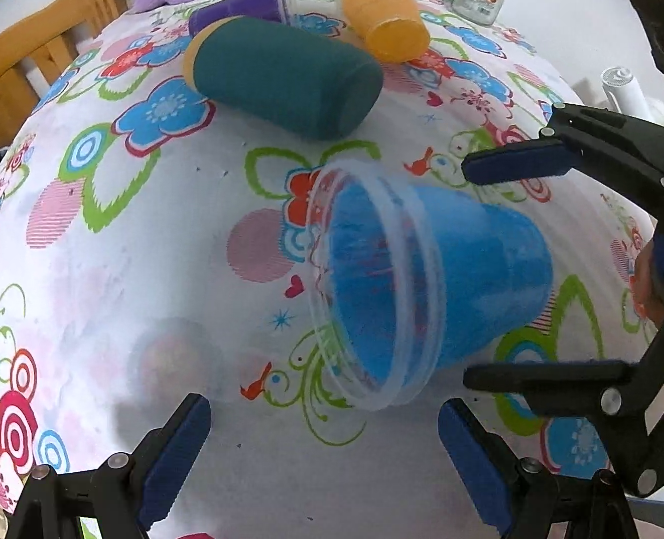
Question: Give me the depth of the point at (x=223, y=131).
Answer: It's 16.9cm away.

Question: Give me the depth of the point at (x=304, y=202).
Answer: It's 15.1cm away.

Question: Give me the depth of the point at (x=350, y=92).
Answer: It's 13.6cm away.

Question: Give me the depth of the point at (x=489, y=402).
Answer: It's 12.0cm away.

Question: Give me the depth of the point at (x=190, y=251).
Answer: It's 13.6cm away.

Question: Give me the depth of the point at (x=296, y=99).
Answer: It's 13.7cm away.

